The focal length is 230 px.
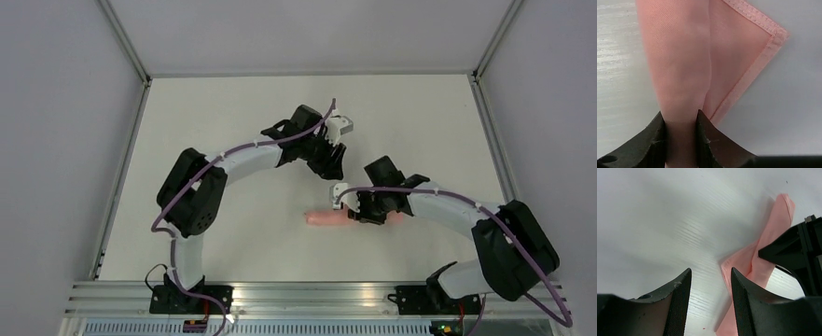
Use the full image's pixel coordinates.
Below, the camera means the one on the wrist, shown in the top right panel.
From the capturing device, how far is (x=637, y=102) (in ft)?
0.485

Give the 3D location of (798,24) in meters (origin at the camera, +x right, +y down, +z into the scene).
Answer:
(0.056, -0.038, 0.153)

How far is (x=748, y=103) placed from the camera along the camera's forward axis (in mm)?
165

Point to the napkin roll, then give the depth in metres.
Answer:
[672, 28], 0.113 metres

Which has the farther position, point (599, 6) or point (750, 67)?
point (750, 67)

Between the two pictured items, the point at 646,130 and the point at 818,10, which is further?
the point at 818,10

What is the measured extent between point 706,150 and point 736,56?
0.244 feet

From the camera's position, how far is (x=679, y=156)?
0.125 metres

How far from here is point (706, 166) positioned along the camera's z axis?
0.096 meters

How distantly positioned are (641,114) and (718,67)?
6.0cm

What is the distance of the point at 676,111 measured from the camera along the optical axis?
0.394ft

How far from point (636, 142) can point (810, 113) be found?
0.134 meters

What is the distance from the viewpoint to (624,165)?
6.6cm

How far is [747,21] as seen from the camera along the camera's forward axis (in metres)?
0.145

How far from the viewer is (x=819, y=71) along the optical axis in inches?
6.60

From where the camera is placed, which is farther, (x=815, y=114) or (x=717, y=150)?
(x=815, y=114)

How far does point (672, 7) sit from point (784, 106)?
107 millimetres

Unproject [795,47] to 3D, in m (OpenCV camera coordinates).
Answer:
(0.056, -0.024, 0.158)
